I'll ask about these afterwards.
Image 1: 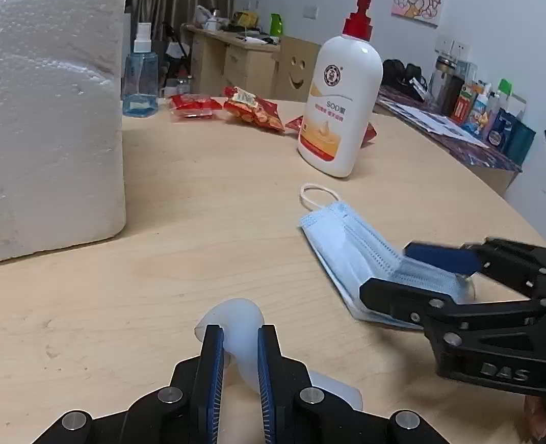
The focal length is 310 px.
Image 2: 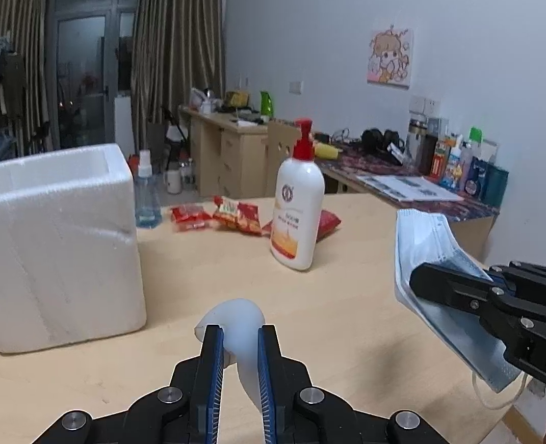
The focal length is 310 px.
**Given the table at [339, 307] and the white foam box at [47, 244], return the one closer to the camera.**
That's the white foam box.

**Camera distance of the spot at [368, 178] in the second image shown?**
37.6 in from the camera.

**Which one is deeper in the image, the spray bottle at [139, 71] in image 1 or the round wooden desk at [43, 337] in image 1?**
The spray bottle is more distant.

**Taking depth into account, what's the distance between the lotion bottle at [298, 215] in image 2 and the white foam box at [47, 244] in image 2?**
Somewhere around 11.3 in.

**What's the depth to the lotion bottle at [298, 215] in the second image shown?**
Roughly 15.6 in from the viewpoint.

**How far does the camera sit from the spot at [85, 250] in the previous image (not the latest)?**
I'd say 7.0 in.

